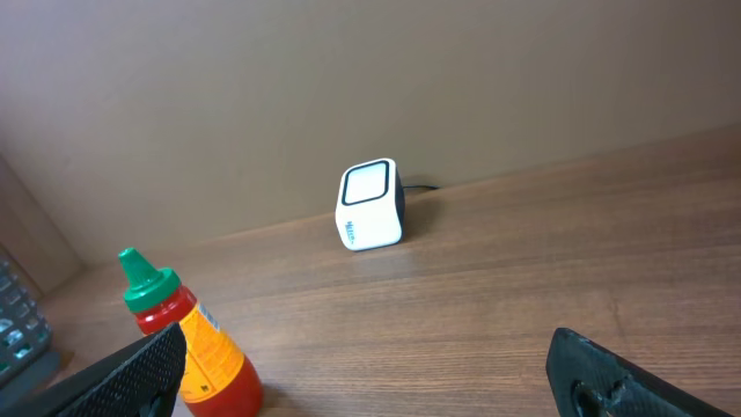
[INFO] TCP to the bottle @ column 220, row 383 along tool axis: 14.8 cm
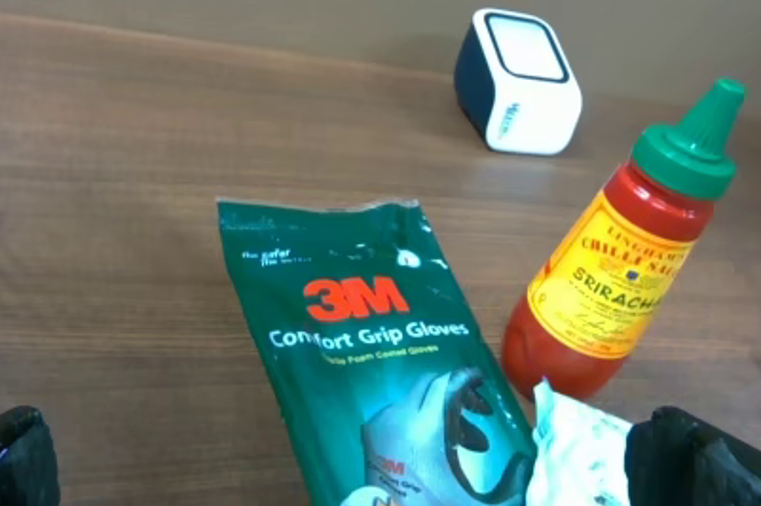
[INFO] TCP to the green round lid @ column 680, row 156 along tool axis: 17.0 cm
